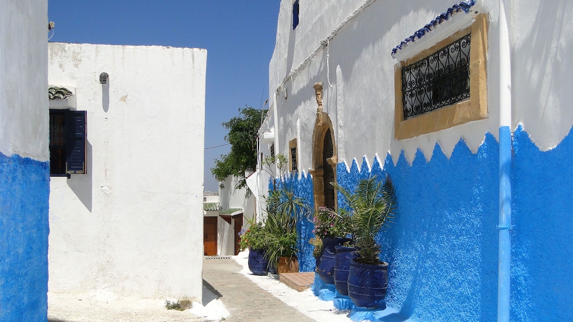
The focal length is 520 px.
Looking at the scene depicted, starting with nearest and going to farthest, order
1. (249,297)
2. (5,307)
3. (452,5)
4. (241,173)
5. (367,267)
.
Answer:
(5,307), (452,5), (367,267), (249,297), (241,173)

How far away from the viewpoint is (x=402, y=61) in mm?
5957

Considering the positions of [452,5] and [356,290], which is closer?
[452,5]

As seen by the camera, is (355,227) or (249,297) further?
(249,297)

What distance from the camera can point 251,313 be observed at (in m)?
7.06

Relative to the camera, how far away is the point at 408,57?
227 inches

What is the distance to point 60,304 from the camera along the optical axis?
6.12m

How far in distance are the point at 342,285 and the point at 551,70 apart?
13.2 feet

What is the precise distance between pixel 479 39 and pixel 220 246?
24.1m

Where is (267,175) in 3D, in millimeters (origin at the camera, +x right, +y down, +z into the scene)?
(-491, 377, 13773)

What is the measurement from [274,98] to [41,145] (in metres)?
9.15

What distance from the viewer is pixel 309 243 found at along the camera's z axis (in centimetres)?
972

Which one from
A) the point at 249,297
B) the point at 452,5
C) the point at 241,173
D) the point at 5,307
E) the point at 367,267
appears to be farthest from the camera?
the point at 241,173

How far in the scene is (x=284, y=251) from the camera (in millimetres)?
10305

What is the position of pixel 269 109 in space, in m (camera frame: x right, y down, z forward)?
(-0.46, -1.41, 14.16)

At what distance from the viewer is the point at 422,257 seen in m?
5.59

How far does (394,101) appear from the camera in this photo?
627 centimetres

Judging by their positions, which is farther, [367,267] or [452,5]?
[367,267]

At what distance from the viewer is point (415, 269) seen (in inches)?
226

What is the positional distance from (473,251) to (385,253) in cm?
197

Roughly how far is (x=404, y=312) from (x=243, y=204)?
15.7 m

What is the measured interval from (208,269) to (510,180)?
30.2ft

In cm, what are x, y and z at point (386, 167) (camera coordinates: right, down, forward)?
(125, 9, 652)
